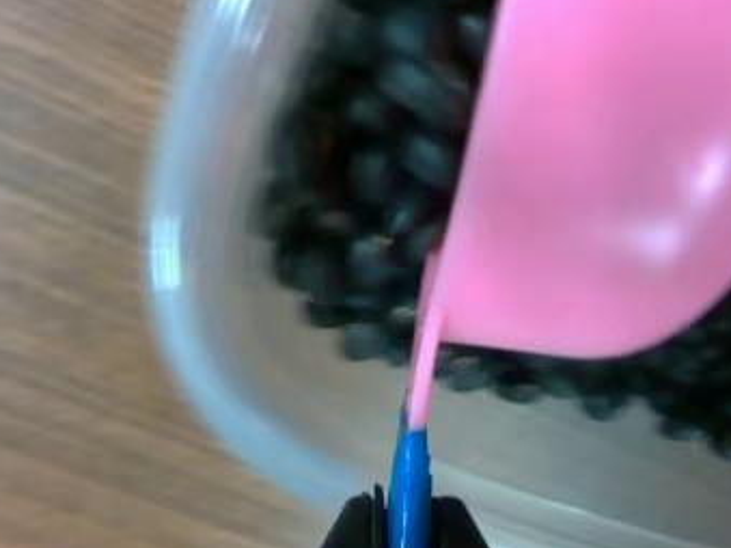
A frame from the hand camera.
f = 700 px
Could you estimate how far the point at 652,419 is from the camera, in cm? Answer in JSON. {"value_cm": 18.6}
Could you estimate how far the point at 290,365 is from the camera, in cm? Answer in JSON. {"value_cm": 17.3}
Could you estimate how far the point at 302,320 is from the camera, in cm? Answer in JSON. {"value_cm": 16.8}
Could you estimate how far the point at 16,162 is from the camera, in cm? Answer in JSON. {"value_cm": 15.1}
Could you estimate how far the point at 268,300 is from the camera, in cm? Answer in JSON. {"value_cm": 16.6}
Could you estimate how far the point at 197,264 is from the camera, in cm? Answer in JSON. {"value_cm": 16.1}
